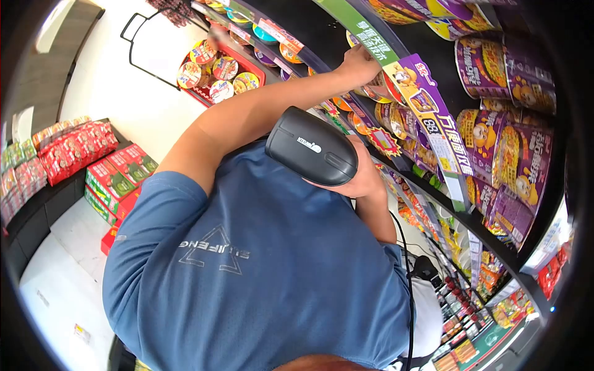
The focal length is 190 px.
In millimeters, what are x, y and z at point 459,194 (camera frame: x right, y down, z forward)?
(388, 34, 305)

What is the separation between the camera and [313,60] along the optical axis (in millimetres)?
433

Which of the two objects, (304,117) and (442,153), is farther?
(442,153)

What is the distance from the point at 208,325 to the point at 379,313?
18.4 centimetres

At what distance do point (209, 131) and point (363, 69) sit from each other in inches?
10.24

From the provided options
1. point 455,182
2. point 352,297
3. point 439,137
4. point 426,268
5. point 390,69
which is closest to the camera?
point 352,297

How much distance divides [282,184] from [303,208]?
4.9 centimetres

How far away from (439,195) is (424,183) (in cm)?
7.9

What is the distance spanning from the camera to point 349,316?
149 mm

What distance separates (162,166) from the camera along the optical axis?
8.22 inches

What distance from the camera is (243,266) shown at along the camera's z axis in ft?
0.51

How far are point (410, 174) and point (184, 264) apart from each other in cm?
69.0

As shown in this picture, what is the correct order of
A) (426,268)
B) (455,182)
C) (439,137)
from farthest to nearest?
(426,268)
(455,182)
(439,137)

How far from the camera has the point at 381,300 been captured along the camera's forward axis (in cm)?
17.5

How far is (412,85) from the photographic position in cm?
20.5

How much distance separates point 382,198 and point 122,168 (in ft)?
4.31

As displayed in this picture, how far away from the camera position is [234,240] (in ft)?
0.53

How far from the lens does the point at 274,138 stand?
0.641ft

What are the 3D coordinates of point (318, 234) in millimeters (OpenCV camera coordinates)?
(37, 70, 235)

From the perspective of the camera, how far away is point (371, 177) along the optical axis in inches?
9.51

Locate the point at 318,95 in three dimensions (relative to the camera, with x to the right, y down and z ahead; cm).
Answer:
(4.3, -13.0, 27.1)

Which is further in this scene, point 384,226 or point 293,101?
point 384,226
